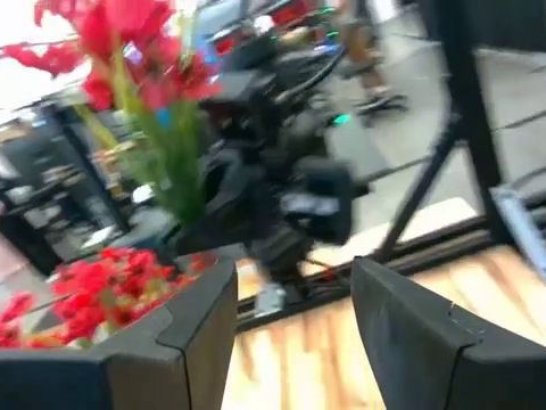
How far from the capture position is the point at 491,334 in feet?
0.21

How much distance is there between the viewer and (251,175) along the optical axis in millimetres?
262

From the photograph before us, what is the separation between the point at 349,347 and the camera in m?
0.56

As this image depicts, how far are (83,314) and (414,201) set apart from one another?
489 millimetres

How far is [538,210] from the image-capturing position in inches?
24.41

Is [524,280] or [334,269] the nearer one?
[524,280]

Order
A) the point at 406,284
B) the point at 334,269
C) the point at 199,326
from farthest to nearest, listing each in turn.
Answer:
the point at 334,269, the point at 406,284, the point at 199,326

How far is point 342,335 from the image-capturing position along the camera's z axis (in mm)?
589

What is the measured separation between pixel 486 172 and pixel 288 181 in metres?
0.42

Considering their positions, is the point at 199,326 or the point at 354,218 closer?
the point at 199,326

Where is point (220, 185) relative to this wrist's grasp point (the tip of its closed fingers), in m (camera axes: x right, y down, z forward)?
(-0.047, -0.035, 0.171)

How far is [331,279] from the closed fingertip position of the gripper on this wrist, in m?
0.60

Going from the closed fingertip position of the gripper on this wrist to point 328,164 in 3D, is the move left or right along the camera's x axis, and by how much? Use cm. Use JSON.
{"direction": "right", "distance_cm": 2.9}

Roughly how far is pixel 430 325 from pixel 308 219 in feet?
0.65

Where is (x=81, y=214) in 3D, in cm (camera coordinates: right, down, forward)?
(-223.7, 11.3, 422.1)

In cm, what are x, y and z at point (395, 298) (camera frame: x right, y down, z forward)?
(2.6, 2.0, 7.8)

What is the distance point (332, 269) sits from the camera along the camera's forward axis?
70.5 cm

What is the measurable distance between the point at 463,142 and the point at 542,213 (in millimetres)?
203

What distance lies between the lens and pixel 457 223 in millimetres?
673

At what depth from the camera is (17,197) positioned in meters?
3.67

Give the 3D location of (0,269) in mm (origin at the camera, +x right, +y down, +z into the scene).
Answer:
(-3648, 862, 4779)

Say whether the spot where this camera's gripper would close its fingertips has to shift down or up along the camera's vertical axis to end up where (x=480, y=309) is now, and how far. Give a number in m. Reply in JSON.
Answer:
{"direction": "down", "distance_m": 0.127}

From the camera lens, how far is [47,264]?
4.04 metres

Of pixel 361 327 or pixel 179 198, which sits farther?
pixel 179 198

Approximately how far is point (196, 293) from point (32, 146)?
429.4 centimetres

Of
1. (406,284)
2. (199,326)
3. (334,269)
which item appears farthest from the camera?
(334,269)

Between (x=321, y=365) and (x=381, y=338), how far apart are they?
0.52 m
